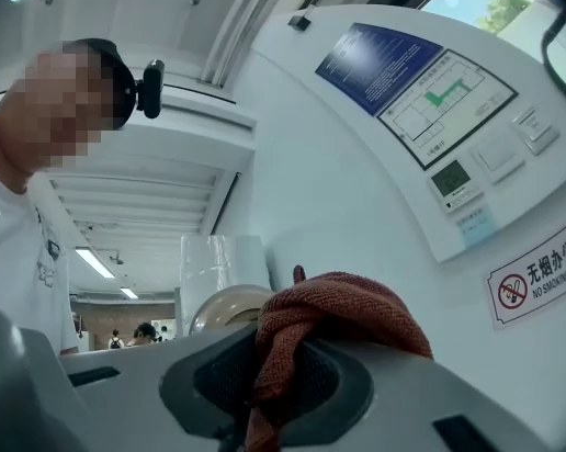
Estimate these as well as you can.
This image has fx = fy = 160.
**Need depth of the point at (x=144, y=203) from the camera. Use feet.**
5.0 ft

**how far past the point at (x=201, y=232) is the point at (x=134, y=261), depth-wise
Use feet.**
1.1 ft

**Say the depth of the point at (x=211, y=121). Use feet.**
3.5 ft

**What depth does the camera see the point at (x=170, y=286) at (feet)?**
14.0 ft

